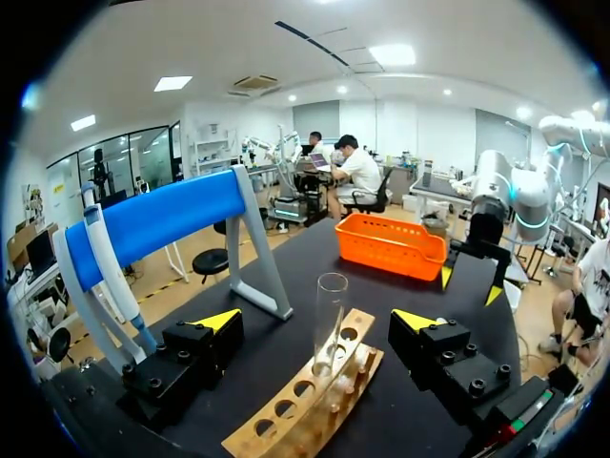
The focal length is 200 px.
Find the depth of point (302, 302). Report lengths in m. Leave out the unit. 0.40
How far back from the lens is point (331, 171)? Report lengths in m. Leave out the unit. 2.25
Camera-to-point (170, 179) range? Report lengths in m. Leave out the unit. 4.44
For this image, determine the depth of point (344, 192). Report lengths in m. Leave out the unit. 2.30
